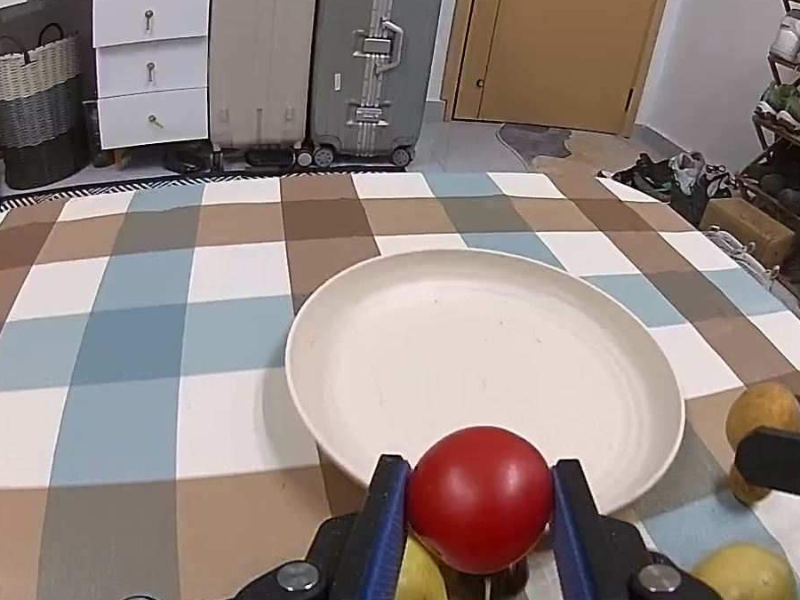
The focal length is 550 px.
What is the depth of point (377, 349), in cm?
28.8
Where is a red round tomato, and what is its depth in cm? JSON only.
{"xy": [481, 490], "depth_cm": 10.5}
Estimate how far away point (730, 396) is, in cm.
31.5
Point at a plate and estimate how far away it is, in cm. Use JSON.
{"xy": [406, 349], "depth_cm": 29.3}
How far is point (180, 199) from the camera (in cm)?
38.9
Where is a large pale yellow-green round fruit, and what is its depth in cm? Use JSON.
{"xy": [748, 574], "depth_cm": 15.9}
